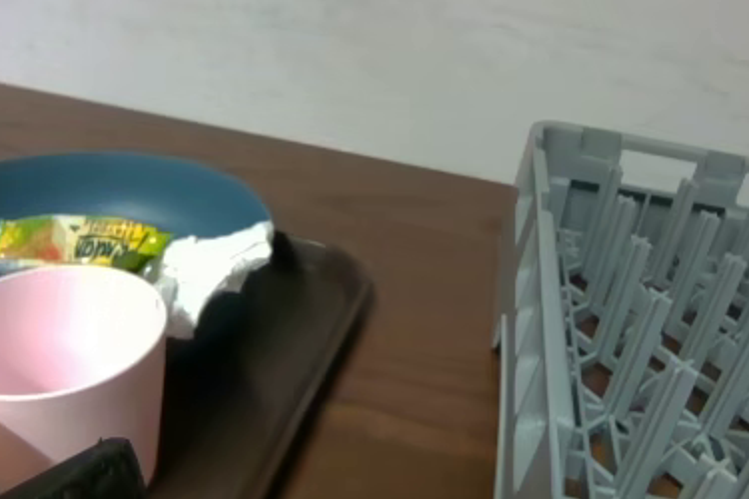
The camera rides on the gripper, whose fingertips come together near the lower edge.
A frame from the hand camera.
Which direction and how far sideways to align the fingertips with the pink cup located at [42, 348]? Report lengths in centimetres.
From here, 16.2 centimetres left.
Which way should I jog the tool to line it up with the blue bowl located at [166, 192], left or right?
Should be left.
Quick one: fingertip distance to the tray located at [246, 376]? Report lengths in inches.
It measures 10.8 inches.
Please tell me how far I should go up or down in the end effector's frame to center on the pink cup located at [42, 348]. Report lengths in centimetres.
The up/down move of the end effector in its own frame that lines it up with the pink cup located at [42, 348] is 6.8 centimetres down.
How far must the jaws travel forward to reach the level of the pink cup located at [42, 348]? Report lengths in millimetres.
Roughly 145 millimetres.
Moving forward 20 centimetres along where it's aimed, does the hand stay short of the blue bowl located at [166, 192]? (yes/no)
yes
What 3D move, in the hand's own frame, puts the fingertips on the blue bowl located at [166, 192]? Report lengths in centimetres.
Move 19.1 centimetres left, 7.0 centimetres down and 33.9 centimetres forward.
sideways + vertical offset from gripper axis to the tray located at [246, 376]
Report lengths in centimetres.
In the gripper frame, pointing the fingers straight at the tray located at [246, 376] calls for a shift of 10.9 centimetres left and 13.1 centimetres down.
